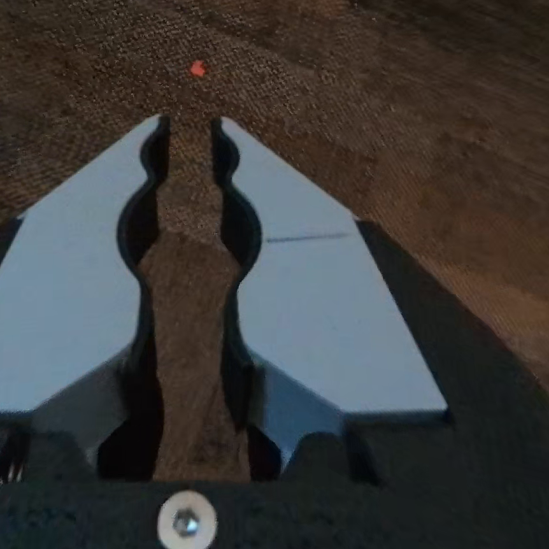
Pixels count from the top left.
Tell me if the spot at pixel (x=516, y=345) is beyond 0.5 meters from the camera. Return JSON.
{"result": true}

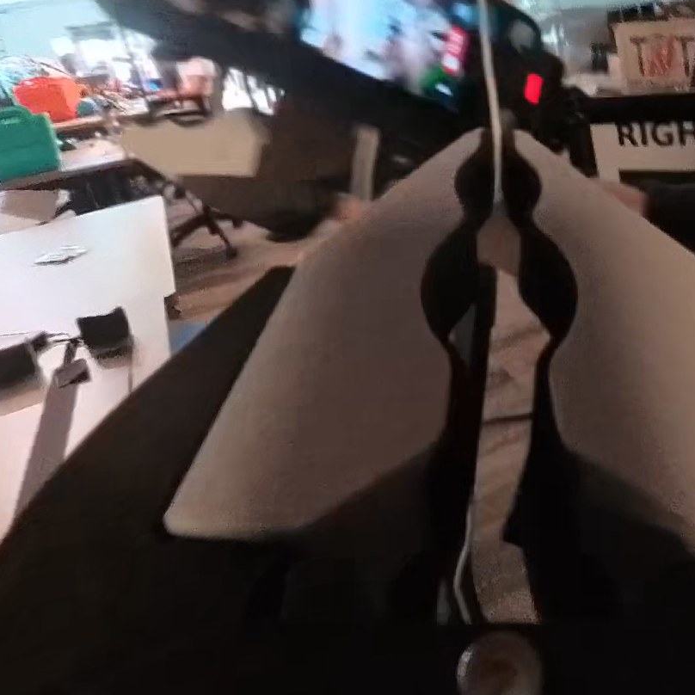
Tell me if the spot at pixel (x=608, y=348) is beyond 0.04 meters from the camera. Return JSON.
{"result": true}

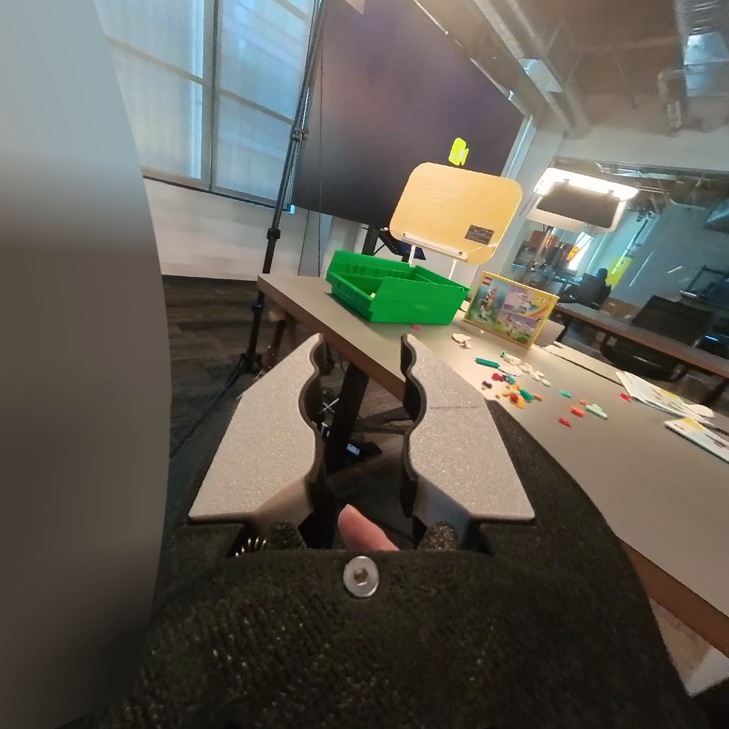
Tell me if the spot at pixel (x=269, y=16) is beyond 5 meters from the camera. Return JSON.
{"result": false}

